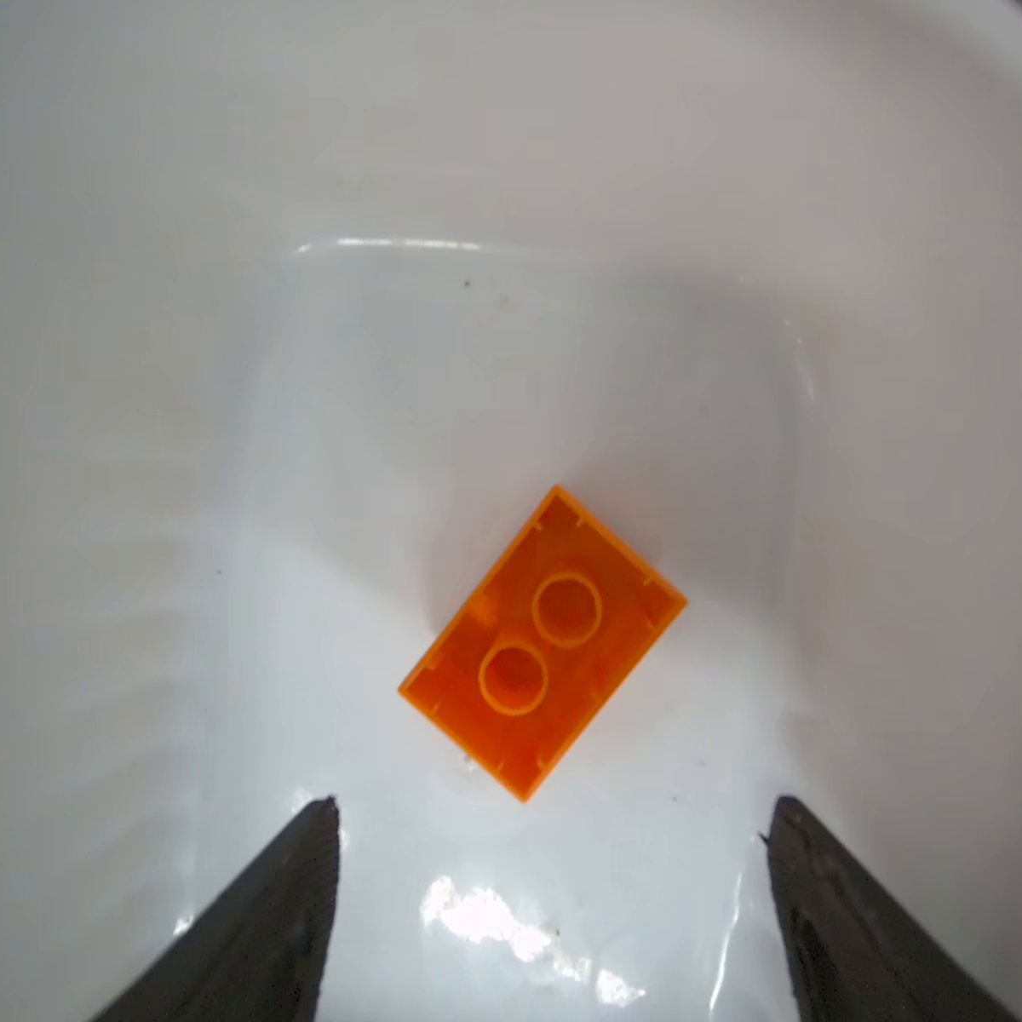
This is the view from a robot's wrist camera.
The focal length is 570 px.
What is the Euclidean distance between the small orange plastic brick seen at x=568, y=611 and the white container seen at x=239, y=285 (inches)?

3.8 inches

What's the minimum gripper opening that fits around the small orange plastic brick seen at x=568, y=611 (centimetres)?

3.2 centimetres

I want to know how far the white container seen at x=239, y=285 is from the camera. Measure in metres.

0.126 metres

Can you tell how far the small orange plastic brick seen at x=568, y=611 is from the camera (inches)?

4.3 inches

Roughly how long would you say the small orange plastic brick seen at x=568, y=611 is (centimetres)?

4.9 centimetres

